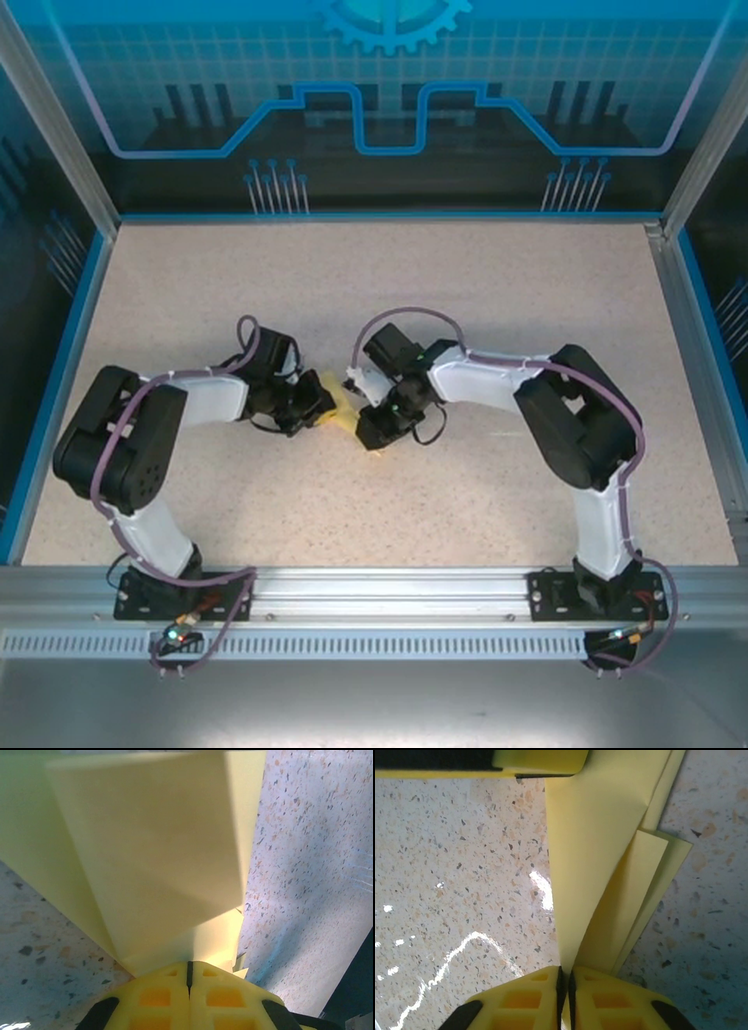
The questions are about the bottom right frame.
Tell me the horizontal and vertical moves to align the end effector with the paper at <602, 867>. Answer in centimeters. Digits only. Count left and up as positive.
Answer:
(-1.2, 4.5)
